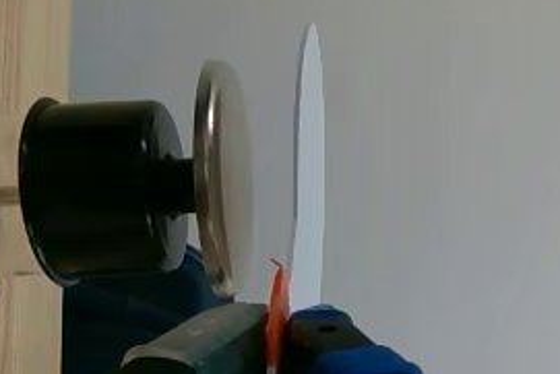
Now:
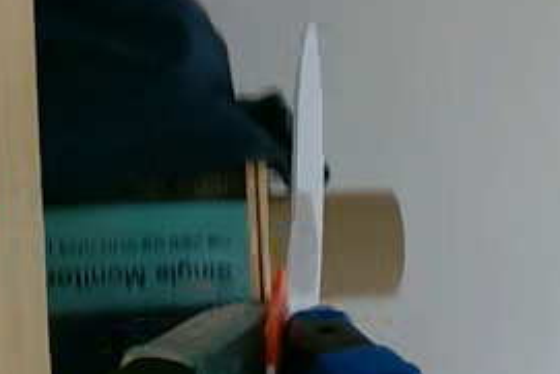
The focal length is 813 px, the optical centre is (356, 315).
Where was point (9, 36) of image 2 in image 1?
[39, 301]
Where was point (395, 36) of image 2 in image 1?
[387, 274]
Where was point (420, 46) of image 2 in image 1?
[410, 282]
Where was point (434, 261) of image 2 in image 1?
out of view
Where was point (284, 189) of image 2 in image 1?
out of view
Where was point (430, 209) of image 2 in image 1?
out of view
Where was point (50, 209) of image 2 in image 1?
out of view
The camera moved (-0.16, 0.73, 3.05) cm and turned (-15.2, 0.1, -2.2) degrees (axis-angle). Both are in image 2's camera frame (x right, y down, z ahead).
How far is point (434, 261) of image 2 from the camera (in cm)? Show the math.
Same point in image 1: out of view, so can't triangulate
Estimated depth: about 110.4 cm
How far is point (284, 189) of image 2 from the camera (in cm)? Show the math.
Same point in image 1: out of view, so can't triangulate
Estimated depth: about 54.8 cm
